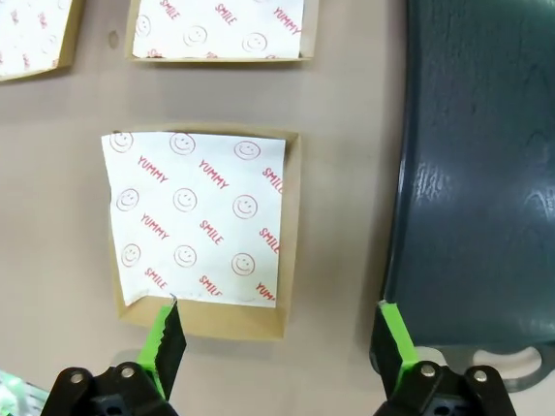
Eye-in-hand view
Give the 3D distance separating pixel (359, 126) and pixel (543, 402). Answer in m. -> approximately 0.371 meters
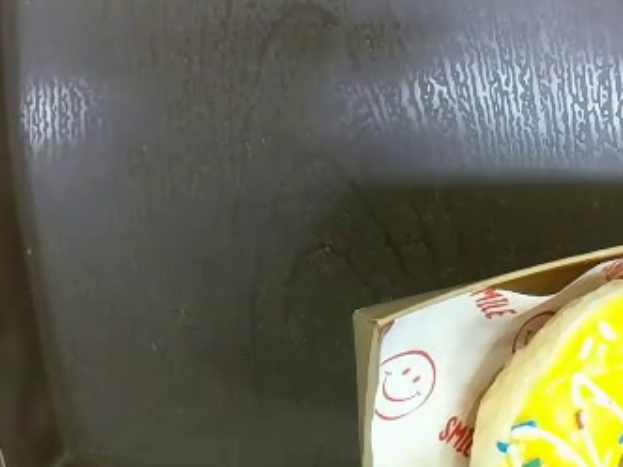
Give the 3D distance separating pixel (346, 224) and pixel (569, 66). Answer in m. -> approximately 0.092 meters
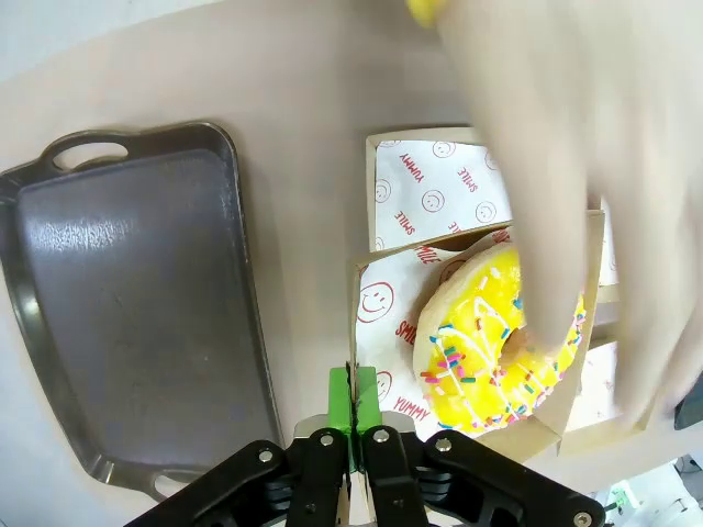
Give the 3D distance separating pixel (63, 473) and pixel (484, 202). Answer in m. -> approximately 0.653 meters
